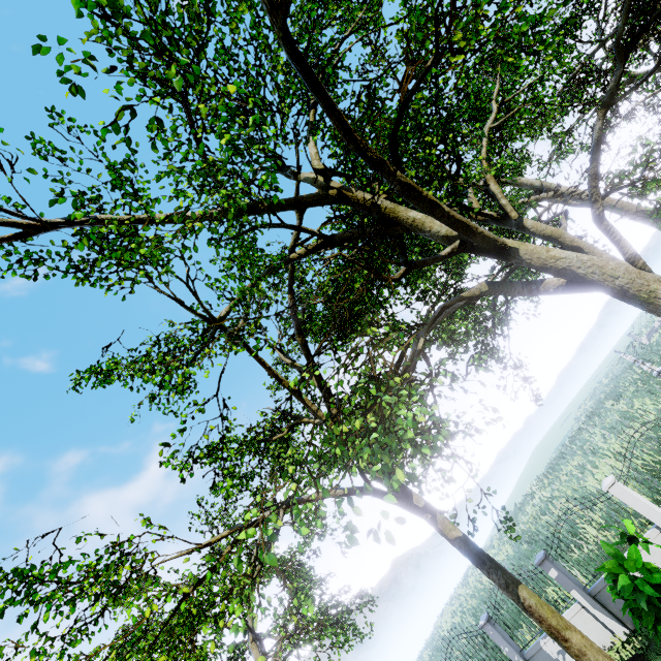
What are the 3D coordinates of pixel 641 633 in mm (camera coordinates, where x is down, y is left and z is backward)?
(8047, -8266, -8773)

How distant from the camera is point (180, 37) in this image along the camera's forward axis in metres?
6.96

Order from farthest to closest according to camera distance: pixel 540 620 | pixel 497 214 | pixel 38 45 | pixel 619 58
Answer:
pixel 497 214
pixel 540 620
pixel 619 58
pixel 38 45

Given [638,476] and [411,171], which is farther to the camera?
[638,476]

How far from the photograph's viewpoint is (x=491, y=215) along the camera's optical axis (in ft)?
35.7

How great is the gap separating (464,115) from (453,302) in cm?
591

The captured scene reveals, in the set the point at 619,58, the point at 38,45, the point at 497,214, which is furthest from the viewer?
the point at 497,214

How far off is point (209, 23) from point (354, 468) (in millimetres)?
9874

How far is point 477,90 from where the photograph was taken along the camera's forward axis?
9109mm

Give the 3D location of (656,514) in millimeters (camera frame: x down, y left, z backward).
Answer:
(4942, -8735, -8859)

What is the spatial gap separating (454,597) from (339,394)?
147ft

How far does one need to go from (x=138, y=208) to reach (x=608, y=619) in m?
16.4

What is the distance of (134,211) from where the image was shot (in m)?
7.41

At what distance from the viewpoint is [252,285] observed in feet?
33.6

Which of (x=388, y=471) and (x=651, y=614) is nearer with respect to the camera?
(x=388, y=471)

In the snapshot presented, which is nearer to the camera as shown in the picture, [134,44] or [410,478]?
[410,478]

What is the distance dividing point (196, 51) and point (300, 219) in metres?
5.19

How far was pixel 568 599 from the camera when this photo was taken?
41.4ft

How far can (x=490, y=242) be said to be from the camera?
6426 mm

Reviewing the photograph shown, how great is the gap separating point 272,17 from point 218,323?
7.04m

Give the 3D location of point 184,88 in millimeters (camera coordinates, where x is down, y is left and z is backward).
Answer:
(-5427, 3275, -7406)

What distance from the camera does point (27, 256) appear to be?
7766 mm

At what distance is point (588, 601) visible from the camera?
970cm
